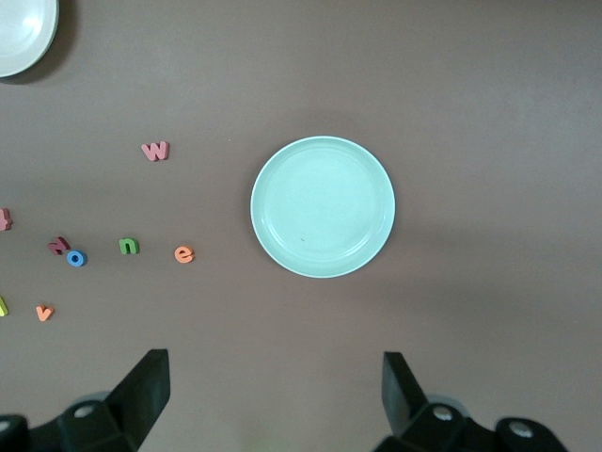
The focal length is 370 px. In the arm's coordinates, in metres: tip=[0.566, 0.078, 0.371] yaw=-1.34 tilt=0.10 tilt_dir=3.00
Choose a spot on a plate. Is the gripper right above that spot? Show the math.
Plate: pixel (323, 198)
Going straight down, the gripper lands at: (302, 215)
Offset right in the image ≈ 0.029 m
Offset up in the image ≈ 0.024 m
Image right, in the arm's axes = (cos(yaw), sin(yaw)) = (cos(-1.34), sin(-1.34)) = (0.229, -0.973)
Image up, in the arm's axes = (-sin(yaw), cos(yaw)) = (0.973, 0.229)
Move = offset right × image right + offset up × image up = 0.029 × (0.229, -0.973) + 0.024 × (0.973, 0.229) = (0.030, -0.023) m
New position = tip + move = (0.566, 0.078) + (0.030, -0.023) = (0.596, 0.055) m
Distance to move = √(0.030² + (-0.023)²) = 0.038 m
Lined up (within 0.02 m)? 0.038 ≥ 0.02, so no
